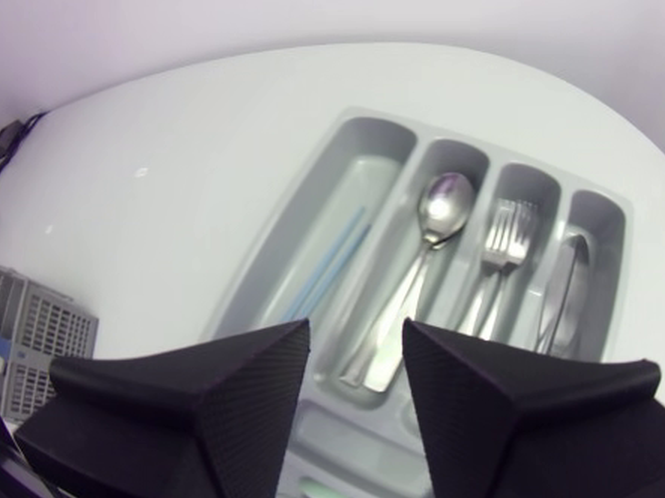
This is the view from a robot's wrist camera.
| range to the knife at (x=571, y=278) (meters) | 0.243 |
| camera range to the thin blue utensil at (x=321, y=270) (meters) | 0.301 |
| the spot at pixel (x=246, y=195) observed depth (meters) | 0.364 |
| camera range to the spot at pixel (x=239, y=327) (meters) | 0.274 |
